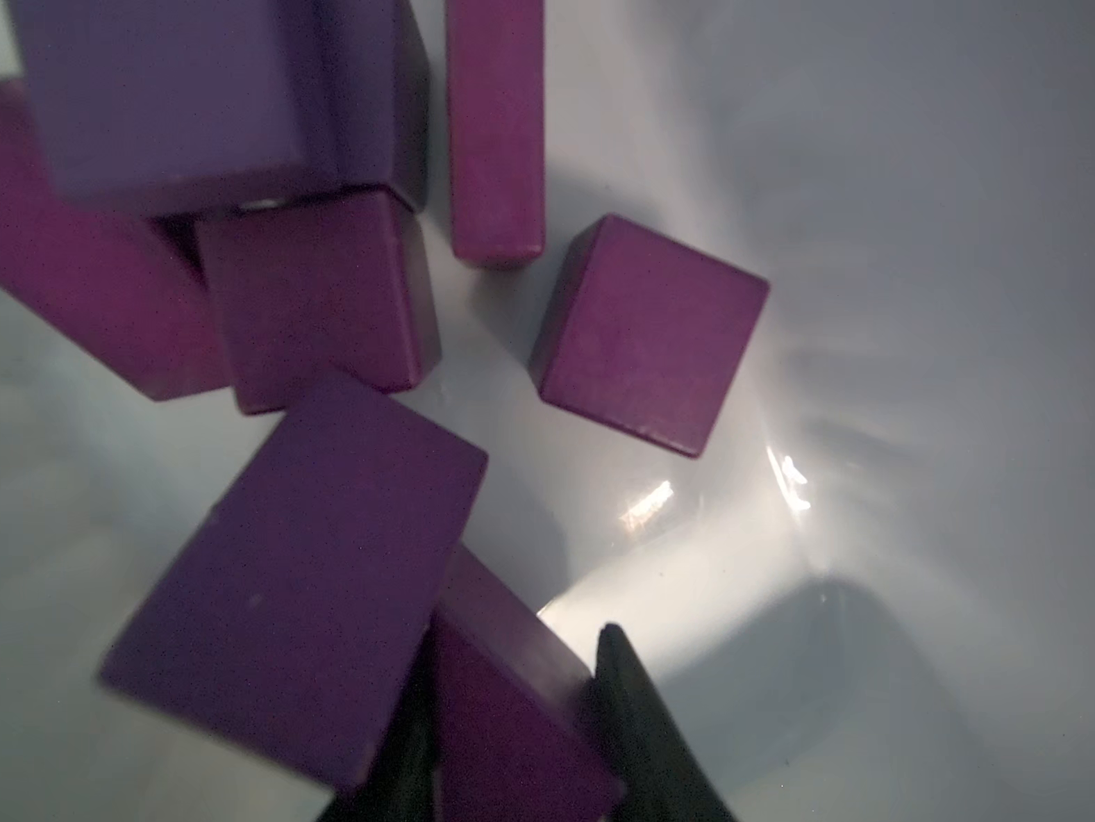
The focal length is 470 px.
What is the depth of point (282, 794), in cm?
10.5
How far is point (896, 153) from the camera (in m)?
0.063
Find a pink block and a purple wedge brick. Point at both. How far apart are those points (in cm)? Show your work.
Pink block: pixel (653, 310), depth ~ 7.3 cm
Purple wedge brick: pixel (495, 30), depth ~ 6.7 cm
Difference across the image ~ 4.4 cm
Depth difference = 7.3 - 6.7 = 0.6 cm
Total distance = sqrt(difference across the image**2 + depth difference**2) = sqrt(4.4**2 + 0.6**2) = 4.4 cm
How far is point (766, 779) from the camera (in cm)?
11.3
